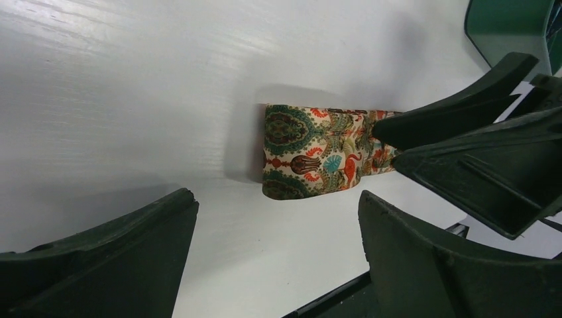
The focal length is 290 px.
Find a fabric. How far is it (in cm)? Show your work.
Location: (323, 150)
Edges: (328, 192), (332, 108)
Size in pixels = √((332 - 328)² + (192 - 108)²) = 84 px
Real size ≈ 5.3 cm
Depth = focal length · real size / size in pixels = 290 · 5.3 / 84 = 18.3 cm
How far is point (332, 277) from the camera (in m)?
0.31
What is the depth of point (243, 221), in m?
0.20
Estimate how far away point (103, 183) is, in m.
0.13
